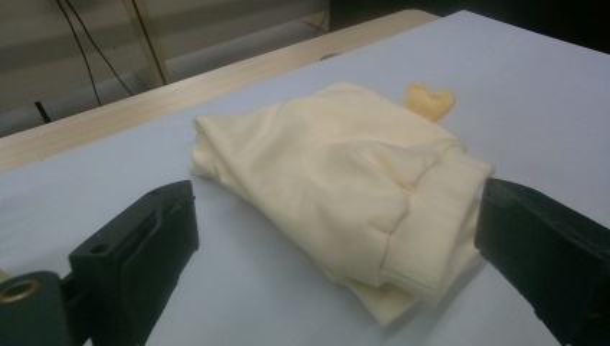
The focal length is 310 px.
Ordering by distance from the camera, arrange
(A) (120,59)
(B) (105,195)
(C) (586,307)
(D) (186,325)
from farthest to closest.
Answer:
(A) (120,59), (B) (105,195), (D) (186,325), (C) (586,307)

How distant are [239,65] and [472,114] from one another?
0.300m

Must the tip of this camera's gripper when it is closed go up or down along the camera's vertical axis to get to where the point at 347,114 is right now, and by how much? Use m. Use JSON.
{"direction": "up", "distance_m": 0.057}

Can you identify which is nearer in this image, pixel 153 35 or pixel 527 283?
pixel 527 283

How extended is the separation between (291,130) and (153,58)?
1295 mm

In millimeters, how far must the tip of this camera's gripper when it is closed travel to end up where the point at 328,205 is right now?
53

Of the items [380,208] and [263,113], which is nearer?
[380,208]

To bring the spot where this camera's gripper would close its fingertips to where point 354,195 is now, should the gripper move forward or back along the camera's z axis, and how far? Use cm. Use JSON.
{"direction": "forward", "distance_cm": 5.4}

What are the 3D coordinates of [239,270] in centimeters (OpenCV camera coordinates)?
(-4.2, 6.2, 19.9)

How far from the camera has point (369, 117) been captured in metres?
0.257

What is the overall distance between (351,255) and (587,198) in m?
0.205

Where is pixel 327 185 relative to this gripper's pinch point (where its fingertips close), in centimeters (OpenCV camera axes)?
(0.3, 0.0, 7.2)

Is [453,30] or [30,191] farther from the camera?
[453,30]

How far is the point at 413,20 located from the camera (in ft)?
1.745

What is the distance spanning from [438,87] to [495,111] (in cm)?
6.5

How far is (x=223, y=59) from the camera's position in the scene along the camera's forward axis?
154.9cm

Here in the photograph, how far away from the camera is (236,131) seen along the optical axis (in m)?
0.234

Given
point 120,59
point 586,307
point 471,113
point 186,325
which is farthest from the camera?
point 120,59

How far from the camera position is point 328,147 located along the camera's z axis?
225 millimetres

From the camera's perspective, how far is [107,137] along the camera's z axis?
296 mm

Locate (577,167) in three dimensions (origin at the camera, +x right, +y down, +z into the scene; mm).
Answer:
(224, -4, 255)

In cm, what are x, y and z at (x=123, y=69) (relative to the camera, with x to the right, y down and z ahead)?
(-71.9, -40.7, 122.3)

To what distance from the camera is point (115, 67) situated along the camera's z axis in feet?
3.931

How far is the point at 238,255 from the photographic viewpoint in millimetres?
206

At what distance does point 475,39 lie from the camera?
0.429m

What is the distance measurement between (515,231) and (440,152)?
124mm
